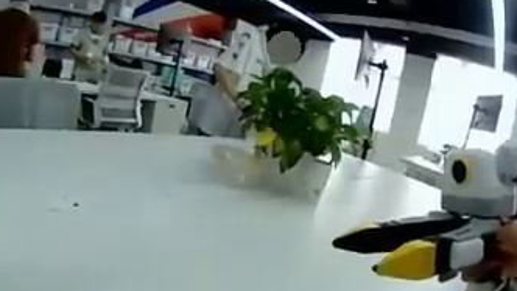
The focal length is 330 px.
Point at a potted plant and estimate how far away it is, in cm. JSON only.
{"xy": [302, 128], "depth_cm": 82.3}
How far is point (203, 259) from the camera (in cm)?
47.7
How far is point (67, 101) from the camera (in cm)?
124.4
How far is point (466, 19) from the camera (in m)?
3.563
